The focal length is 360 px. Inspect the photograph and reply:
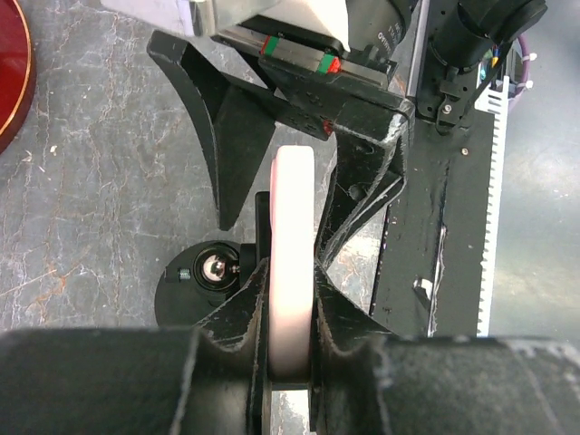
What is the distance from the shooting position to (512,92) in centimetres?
44.1

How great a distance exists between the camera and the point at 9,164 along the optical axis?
1.140 ft

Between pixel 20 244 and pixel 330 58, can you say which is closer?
pixel 330 58

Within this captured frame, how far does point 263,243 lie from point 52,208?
28.4 cm

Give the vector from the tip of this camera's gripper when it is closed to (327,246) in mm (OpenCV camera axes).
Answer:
(18, -5, 34)

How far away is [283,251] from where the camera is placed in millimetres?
101

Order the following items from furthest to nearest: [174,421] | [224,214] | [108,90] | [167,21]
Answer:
1. [108,90]
2. [224,214]
3. [167,21]
4. [174,421]

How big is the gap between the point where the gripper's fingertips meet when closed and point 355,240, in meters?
0.236

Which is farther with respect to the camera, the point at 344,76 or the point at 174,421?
the point at 344,76

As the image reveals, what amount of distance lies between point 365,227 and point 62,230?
30.4cm

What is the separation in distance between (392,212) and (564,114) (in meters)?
0.271

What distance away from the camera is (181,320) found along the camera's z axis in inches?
12.65

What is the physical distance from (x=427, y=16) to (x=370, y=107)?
1.353 feet

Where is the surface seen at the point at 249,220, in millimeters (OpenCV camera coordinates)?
(-47, 2, 366)

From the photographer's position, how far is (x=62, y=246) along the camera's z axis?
0.338 m

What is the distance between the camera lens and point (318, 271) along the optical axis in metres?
0.125

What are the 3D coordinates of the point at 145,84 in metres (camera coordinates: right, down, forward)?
(-0.163, -0.146, 0.384)

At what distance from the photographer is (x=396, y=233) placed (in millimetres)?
383

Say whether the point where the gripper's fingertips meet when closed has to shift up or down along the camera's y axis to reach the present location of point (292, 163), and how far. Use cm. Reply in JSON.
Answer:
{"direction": "up", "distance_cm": 3.6}

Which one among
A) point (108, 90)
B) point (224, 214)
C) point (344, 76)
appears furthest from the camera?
point (108, 90)

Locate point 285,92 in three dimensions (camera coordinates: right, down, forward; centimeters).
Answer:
(-0.4, -5.5, 15.6)

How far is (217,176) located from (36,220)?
251 millimetres

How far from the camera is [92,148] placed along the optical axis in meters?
0.362

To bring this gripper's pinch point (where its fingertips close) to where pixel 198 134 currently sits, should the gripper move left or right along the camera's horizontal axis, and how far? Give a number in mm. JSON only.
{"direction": "left", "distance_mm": 50}

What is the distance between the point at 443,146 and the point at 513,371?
0.420 metres

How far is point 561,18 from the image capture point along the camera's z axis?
477mm

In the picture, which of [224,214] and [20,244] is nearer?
[224,214]
